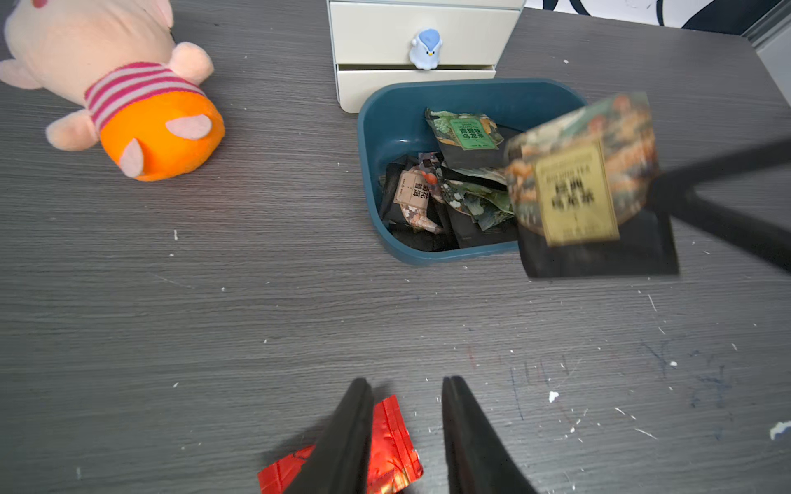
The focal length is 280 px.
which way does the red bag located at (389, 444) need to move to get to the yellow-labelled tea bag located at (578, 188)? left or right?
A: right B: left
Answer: A
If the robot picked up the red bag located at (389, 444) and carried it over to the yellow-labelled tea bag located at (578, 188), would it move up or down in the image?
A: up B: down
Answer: A
